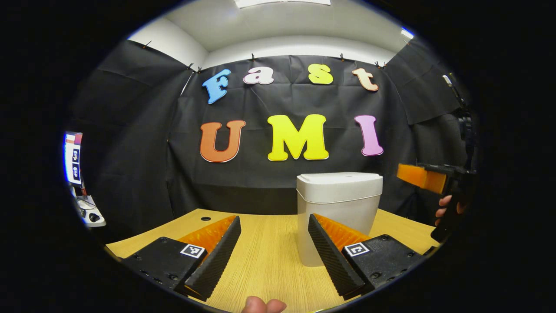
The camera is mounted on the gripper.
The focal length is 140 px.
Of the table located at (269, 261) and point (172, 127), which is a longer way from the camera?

point (172, 127)

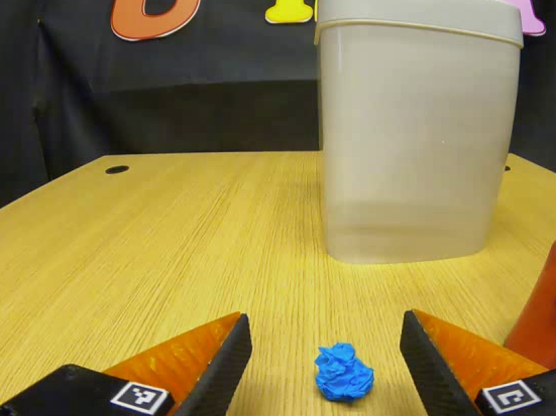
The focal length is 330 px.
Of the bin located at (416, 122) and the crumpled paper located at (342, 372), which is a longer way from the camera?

bin

